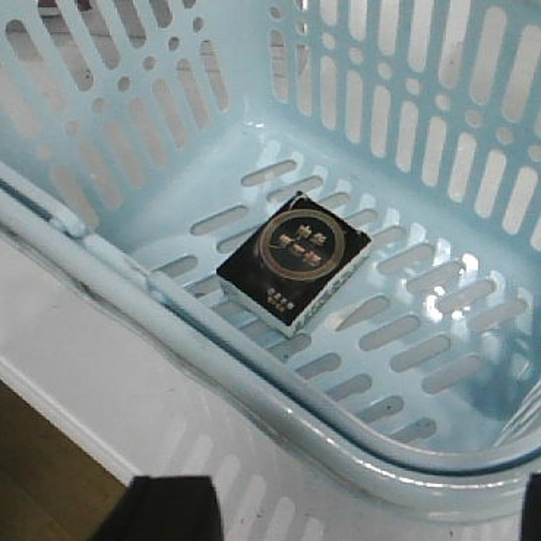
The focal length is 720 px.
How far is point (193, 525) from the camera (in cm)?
10.1
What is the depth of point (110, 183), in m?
0.41
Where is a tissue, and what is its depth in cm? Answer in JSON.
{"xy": [294, 260], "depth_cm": 41.1}
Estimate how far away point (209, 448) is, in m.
0.39
